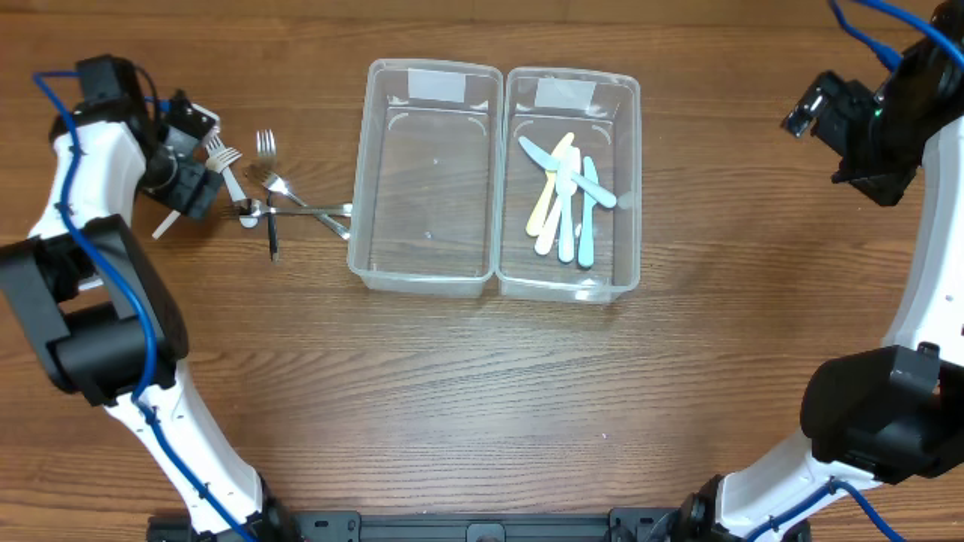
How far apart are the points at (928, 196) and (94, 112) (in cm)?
72.5
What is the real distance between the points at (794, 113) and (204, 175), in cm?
67.5
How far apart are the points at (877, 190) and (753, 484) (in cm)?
31.4
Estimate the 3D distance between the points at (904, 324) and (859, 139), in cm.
24.3
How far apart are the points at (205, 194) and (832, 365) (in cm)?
72.1
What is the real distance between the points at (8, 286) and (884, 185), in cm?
75.8
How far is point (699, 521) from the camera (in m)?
0.712
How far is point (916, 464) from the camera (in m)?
0.490
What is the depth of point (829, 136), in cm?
66.1
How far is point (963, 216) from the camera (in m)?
0.464
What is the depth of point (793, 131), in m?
0.686
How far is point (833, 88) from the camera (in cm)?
68.0
